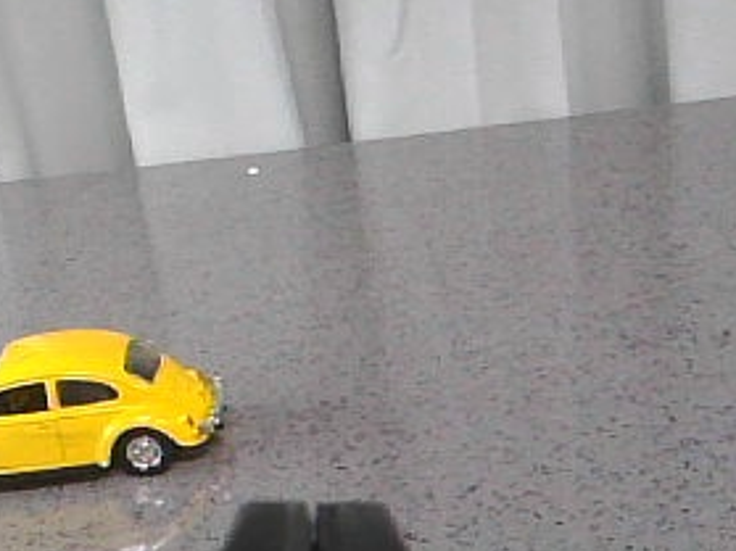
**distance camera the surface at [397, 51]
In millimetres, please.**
The camera is 733 millimetres from the surface at [397, 51].

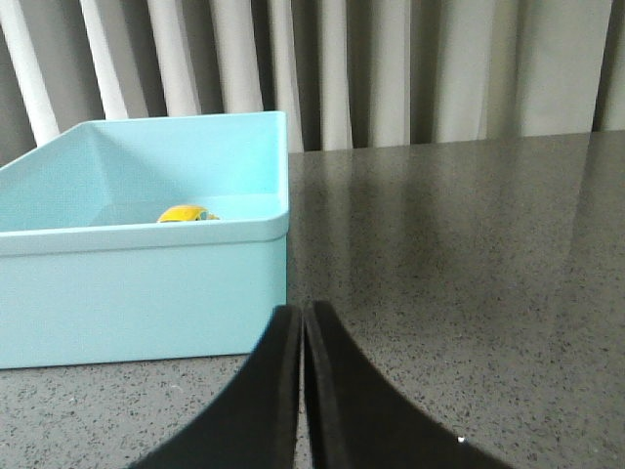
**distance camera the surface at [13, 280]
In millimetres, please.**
The camera is 284 millimetres from the surface at [13, 280].

